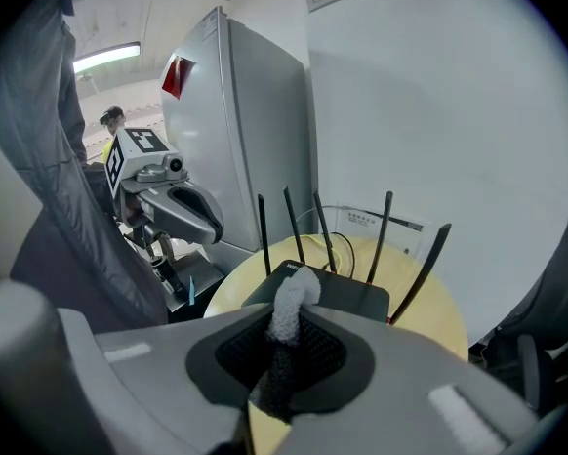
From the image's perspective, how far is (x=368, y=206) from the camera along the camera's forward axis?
48.1cm

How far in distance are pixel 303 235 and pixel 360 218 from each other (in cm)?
22.3

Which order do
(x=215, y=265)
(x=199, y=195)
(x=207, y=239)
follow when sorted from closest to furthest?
(x=207, y=239) → (x=199, y=195) → (x=215, y=265)

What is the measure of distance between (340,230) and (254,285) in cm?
42.3

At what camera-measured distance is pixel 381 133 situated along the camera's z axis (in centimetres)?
35.7

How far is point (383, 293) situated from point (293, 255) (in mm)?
269

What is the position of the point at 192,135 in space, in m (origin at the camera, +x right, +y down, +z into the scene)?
(-0.331, -0.341, 0.439)

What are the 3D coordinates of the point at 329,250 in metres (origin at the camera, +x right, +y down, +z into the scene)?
(0.098, 0.049, 0.308)

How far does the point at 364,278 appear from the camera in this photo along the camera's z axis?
334mm

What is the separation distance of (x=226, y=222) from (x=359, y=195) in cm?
50.6

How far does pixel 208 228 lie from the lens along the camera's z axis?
0.145 metres

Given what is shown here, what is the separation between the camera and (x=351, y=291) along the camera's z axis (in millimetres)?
258

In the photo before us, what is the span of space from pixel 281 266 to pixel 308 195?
23.60 inches

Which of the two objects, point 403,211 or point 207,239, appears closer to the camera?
point 207,239

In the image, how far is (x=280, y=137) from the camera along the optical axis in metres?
0.533

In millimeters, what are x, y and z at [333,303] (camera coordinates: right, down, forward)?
(90, 137, 242)

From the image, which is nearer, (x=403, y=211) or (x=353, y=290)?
(x=353, y=290)

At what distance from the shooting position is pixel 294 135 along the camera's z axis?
0.607 m

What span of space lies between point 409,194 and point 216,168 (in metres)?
0.618

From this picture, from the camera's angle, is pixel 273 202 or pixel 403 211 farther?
pixel 273 202

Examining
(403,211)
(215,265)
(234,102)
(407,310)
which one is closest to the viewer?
(407,310)

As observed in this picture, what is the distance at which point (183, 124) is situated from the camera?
0.440 m

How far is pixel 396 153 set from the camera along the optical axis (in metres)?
0.351
